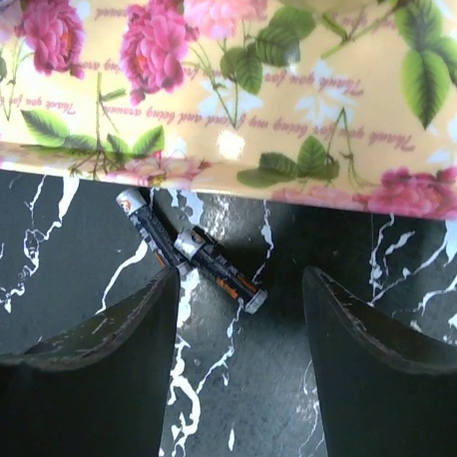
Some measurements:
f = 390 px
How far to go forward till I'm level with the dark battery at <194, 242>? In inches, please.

0.6 inches more.

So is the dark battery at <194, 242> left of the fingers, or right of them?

Left, that's it.

